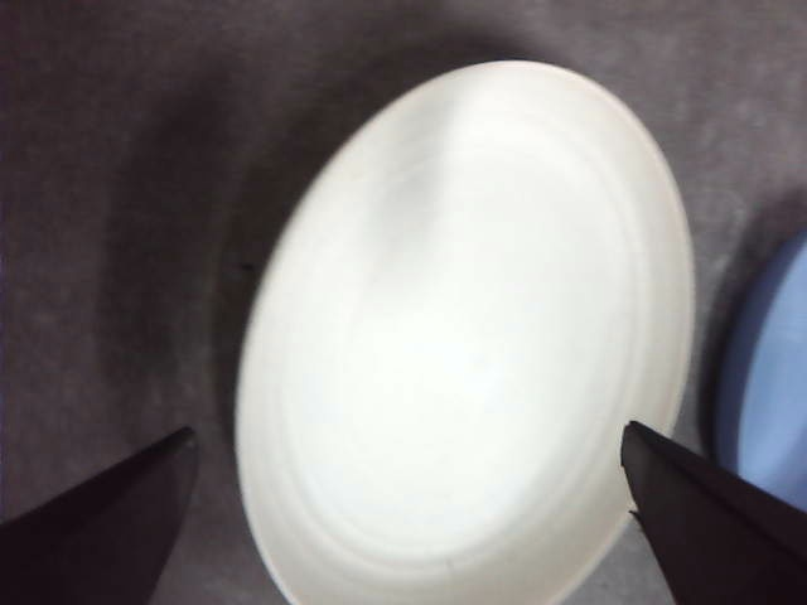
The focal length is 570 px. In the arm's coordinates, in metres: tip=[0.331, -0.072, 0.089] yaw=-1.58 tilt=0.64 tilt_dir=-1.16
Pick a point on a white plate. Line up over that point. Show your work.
White plate: at (467, 342)
Spot straight below the gripper: (297, 380)
Gap right in the picture ≈ 0.070 m
Gap up in the picture ≈ 0.005 m
Picture right, in the arm's axes = (cos(yaw), sin(yaw)) = (cos(-1.58), sin(-1.58)) = (-0.009, -1.000)
Picture up, in the arm's axes = (-sin(yaw), cos(yaw)) = (1.000, -0.009)
Move = gap right × picture right + gap up × picture up = 0.070 × (-0.009, -1.000) + 0.005 × (1.000, -0.009) = (0.004, -0.070) m
New position = tip + move = (0.331, -0.072) + (0.004, -0.070) = (0.335, -0.142) m
Distance to move = √(0.004² + (-0.070)²) = 0.070 m
Lined up already (within 0.02 m)? 0.070 ≥ 0.02, so no
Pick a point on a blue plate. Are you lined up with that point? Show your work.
Blue plate: at (774, 367)
Spot straight below the gripper: (297, 380)
Gap right in the picture ≈ 0.313 m
Gap up in the picture ≈ -0.037 m (as if seen from straight overhead; perspective puts the point's pixel above the landing spot)
Picture right, in the arm's axes = (cos(yaw), sin(yaw)) = (cos(-1.58), sin(-1.58)) = (-0.009, -1.000)
Picture up, in the arm's axes = (-sin(yaw), cos(yaw)) = (1.000, -0.009)
Move = gap right × picture right + gap up × picture up = 0.313 × (-0.009, -1.000) + (-0.037) × (1.000, -0.009) = (-0.040, -0.313) m
New position = tip + move = (0.331, -0.072) + (-0.040, -0.313) = (0.291, -0.385) m
Distance to move = √((-0.040)² + (-0.313)²) = 0.316 m
Lined up (within 0.02 m)? 0.316 ≥ 0.02, so no
